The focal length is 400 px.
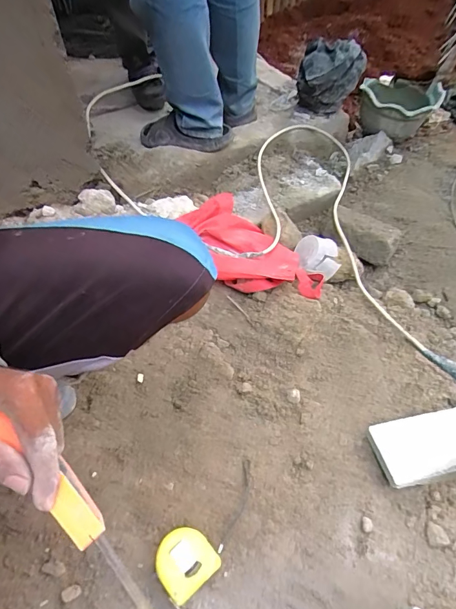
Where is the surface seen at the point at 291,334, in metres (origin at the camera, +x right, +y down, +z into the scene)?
(0.128, 0.060, 0.802)

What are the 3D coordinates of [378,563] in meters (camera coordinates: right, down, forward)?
(0.209, 0.358, 0.553)

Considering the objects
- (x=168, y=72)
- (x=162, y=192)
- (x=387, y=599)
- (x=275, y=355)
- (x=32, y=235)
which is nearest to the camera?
(x=32, y=235)

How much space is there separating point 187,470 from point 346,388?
13.38 inches

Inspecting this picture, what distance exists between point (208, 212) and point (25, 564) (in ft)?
2.452

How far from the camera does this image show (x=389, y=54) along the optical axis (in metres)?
1.501

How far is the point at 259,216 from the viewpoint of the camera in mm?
1058

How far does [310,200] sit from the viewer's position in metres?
1.124

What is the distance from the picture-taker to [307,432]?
689 millimetres

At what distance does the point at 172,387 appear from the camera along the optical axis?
0.731 m

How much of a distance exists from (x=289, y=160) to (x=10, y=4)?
753 millimetres

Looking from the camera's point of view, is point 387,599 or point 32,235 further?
point 387,599

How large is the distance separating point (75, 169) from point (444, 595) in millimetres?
1027

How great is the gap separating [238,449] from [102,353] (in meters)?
0.325

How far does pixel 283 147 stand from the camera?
119.3cm

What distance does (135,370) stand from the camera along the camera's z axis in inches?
29.51

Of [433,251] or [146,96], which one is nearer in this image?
[433,251]

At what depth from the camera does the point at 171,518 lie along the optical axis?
0.589m

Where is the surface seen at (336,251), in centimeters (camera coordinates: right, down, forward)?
(26.4, -12.9, 96.7)

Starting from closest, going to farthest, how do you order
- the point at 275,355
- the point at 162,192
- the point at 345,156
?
the point at 275,355 → the point at 162,192 → the point at 345,156

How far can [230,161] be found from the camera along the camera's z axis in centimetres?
113.6

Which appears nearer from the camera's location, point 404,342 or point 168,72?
point 404,342

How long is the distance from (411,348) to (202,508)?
52.1 centimetres
